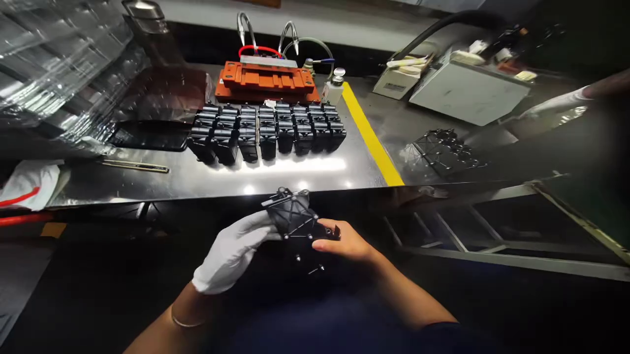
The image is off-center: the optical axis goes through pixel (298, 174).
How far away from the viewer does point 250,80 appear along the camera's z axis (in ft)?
1.464

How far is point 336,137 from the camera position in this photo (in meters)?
0.393

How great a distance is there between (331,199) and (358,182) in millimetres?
1023

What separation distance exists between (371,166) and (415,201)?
2.085ft

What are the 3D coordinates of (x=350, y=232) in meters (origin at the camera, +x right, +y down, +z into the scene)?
(0.090, 0.132, 0.267)

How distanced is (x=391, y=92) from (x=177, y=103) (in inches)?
30.66

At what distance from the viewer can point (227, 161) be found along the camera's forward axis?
0.378 m

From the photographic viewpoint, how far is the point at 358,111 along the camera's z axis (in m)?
0.551

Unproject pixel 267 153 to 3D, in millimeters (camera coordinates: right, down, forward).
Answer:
(-76, -70, 384)

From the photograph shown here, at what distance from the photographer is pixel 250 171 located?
1.535 ft

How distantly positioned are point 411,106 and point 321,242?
0.782 metres

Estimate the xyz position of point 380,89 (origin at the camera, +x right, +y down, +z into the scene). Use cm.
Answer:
(33.6, -45.9, 63.3)

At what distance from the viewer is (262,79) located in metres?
0.457

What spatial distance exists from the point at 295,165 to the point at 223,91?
1.211 ft

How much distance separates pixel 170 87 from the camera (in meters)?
0.476

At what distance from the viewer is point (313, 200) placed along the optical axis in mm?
1541

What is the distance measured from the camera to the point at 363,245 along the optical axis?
0.252m
